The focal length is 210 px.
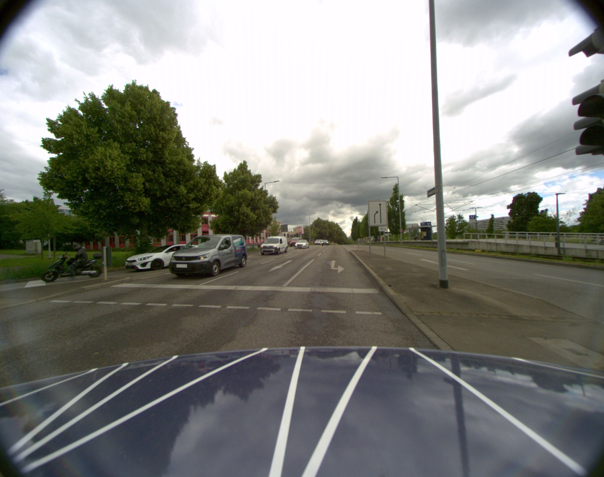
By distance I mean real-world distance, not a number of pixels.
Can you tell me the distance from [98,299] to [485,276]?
13563 mm

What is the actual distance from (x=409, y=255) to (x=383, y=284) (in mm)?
12672

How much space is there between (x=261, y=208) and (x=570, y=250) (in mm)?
28522

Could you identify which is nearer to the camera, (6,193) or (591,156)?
(591,156)

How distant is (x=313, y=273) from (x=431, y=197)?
18.2 feet

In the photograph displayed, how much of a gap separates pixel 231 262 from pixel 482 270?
39.1 ft

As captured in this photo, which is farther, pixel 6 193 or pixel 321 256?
pixel 6 193

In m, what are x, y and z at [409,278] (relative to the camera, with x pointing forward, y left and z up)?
(7.47, -3.74, -1.32)

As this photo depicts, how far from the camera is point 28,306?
550 centimetres

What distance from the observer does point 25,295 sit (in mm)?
6440

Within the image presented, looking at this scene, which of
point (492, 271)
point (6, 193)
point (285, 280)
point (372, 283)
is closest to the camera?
point (372, 283)

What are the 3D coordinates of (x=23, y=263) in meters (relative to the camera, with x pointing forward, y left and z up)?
(14.95, 19.70, -1.62)

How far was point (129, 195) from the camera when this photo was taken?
12.7 metres

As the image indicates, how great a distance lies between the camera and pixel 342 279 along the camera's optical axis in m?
8.53

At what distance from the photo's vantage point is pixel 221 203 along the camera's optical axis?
94.5ft

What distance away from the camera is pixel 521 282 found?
731 cm

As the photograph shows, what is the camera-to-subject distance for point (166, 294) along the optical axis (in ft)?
21.6

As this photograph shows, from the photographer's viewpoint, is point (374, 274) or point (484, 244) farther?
point (484, 244)

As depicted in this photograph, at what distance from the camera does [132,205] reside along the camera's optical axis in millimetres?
12856

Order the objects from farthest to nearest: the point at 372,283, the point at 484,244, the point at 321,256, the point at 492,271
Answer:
the point at 484,244, the point at 321,256, the point at 492,271, the point at 372,283

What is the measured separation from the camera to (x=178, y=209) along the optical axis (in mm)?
14939

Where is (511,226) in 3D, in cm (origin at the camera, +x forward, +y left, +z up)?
(4678, -4604, 323)

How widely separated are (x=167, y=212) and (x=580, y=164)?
18.2 metres
